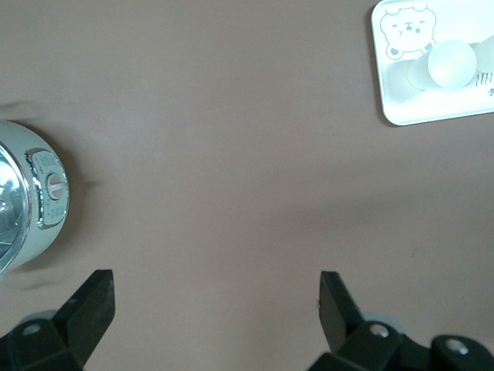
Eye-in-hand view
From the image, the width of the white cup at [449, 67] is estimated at 2.7 in.
